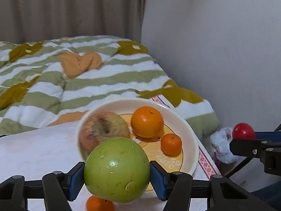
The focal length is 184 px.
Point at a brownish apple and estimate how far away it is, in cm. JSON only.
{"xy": [103, 128], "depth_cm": 25.4}
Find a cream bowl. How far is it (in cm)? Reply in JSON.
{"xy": [190, 147], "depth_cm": 29.2}
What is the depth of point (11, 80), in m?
0.739
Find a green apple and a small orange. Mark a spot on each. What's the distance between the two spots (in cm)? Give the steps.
Green apple: pixel (117, 170), depth: about 12.1 cm
Small orange: pixel (171, 145), depth: about 28.7 cm
Offset across the image: about 8.7 cm
Depth offset = 28.7 - 12.1 = 16.6 cm
Straight-line distance = sqrt(offset across the image^2 + depth offset^2) = sqrt(8.7^2 + 16.6^2) = 18.7 cm
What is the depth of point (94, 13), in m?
1.177
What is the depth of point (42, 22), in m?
1.093
